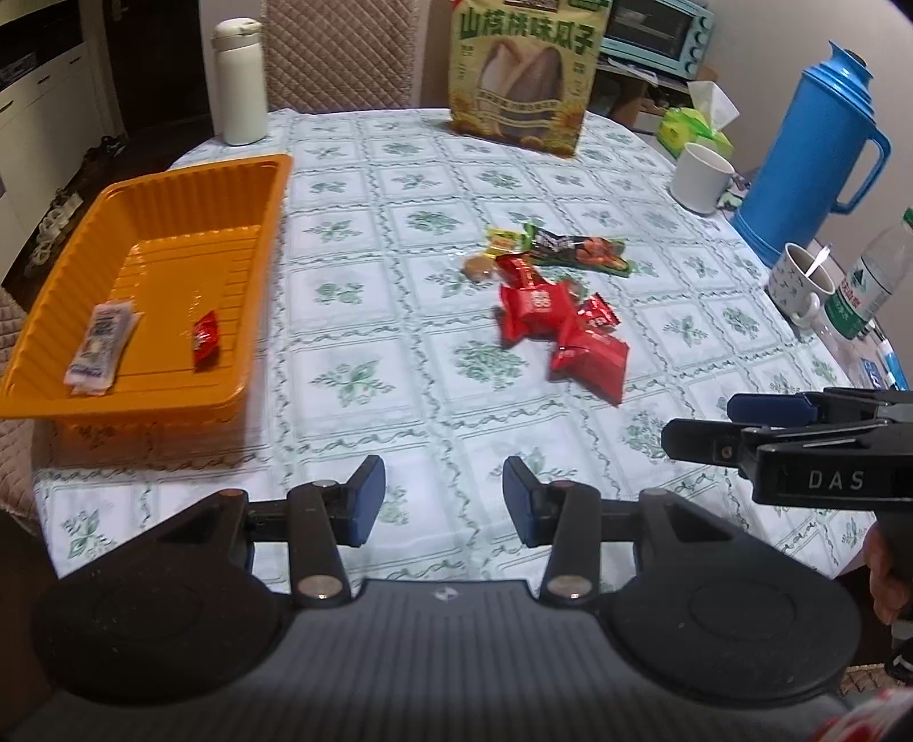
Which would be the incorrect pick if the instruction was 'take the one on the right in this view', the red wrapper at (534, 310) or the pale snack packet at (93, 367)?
the pale snack packet
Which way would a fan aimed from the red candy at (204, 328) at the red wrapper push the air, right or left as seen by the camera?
right
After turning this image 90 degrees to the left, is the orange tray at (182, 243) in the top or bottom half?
bottom
